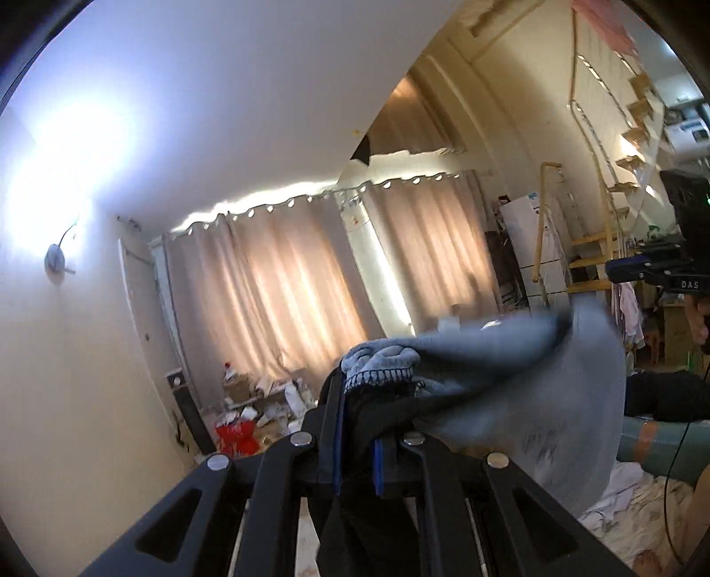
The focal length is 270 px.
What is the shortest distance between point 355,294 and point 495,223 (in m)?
1.767

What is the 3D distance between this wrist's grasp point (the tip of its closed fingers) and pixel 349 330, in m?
1.874

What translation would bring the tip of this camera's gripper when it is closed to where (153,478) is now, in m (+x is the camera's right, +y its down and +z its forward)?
(-0.837, 0.673, 0.597)

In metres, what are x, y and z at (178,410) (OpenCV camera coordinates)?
(-1.028, 0.597, 1.261)

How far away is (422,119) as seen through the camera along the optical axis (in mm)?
2330

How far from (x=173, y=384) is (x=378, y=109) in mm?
1849

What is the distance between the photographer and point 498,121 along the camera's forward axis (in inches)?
91.39

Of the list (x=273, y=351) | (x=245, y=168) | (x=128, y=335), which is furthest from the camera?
(x=273, y=351)

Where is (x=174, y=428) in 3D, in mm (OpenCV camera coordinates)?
(-996, 668, 1151)

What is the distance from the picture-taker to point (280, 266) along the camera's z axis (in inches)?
73.06

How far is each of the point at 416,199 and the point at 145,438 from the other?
2.542m

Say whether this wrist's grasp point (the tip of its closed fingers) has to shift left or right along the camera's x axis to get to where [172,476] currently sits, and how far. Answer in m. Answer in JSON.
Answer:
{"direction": "left", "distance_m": 0.859}

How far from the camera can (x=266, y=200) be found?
6.275ft

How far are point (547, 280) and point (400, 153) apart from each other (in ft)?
6.239

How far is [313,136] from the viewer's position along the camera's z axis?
1305 mm

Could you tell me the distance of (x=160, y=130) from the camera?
73.8 cm

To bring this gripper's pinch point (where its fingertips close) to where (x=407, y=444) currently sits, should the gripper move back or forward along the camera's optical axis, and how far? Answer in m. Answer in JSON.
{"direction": "back", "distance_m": 0.050}

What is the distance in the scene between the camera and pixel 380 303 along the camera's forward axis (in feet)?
6.925

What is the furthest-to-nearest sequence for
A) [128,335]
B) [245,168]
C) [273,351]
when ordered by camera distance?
[273,351]
[245,168]
[128,335]

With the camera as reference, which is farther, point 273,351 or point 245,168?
point 273,351

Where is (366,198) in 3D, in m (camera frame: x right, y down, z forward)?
(0.084, -0.878, 2.102)

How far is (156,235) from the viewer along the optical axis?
159.0 centimetres

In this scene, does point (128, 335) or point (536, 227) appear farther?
point (536, 227)

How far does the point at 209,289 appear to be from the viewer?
66.52 inches

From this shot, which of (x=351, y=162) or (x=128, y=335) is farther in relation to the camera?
(x=351, y=162)

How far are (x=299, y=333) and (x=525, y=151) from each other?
2945mm

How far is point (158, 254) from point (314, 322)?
1294mm
